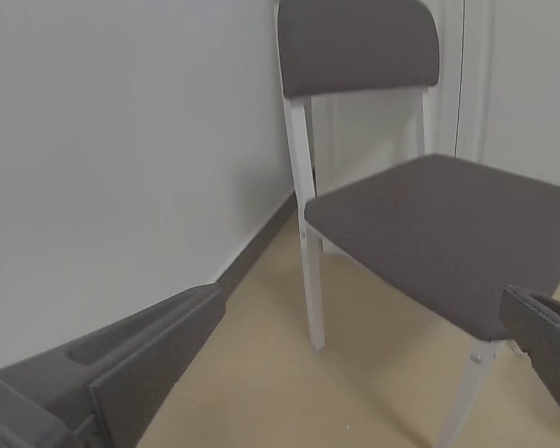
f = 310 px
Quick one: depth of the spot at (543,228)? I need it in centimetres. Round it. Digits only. 33
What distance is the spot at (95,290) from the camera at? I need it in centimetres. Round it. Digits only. 56
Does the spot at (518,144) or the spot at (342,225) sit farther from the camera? spot at (518,144)
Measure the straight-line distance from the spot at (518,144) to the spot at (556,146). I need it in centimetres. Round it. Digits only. 11
